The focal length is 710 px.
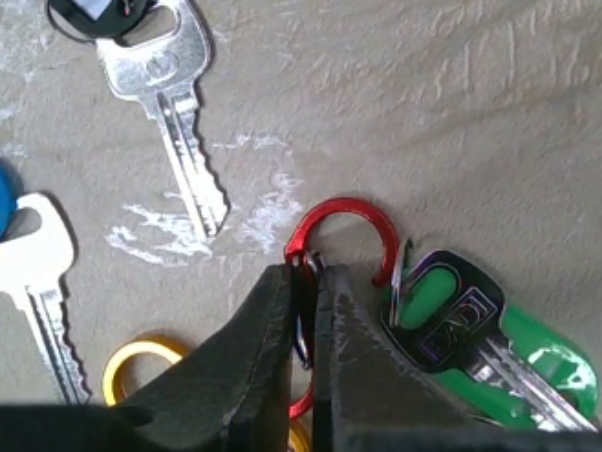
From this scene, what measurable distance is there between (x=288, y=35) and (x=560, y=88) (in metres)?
0.056

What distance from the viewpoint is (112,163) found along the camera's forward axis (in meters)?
0.162

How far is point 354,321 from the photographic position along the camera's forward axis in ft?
0.357

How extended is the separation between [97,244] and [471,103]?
0.293ft

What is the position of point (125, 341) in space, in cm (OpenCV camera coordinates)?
(-4.0, 2.6, 17.0)

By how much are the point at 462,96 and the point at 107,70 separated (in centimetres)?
7.7

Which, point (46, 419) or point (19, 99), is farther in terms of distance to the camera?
point (19, 99)

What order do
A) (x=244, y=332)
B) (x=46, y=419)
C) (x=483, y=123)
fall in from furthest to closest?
(x=483, y=123) → (x=244, y=332) → (x=46, y=419)

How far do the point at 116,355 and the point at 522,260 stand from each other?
92 mm

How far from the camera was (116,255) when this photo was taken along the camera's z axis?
0.166 m

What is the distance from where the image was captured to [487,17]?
0.135m

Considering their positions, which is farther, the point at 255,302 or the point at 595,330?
the point at 595,330

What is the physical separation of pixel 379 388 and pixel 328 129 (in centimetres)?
7.5

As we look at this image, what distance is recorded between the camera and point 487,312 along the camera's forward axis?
145 mm

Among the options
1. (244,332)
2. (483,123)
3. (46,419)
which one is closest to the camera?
(46,419)

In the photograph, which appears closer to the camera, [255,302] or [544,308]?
[255,302]

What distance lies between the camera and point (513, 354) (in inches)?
5.73

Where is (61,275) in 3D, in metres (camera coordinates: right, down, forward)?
(-0.055, 0.011, 0.170)

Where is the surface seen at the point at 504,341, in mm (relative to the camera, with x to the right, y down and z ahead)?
(42, 23, 145)

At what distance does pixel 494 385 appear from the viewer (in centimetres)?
14.8

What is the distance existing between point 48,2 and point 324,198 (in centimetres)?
7.0

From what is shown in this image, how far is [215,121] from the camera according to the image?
0.154m

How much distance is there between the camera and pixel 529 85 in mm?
136
